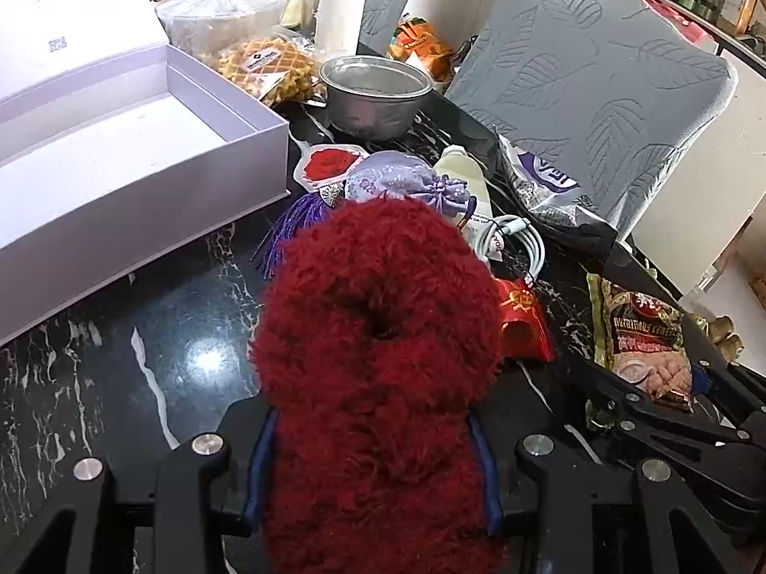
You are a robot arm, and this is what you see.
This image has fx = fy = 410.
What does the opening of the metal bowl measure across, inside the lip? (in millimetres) 89
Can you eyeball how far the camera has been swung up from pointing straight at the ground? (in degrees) 41
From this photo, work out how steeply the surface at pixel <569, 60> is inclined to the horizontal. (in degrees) 63
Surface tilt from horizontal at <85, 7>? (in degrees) 29
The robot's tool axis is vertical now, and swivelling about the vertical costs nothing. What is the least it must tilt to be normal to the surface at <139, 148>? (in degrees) 1
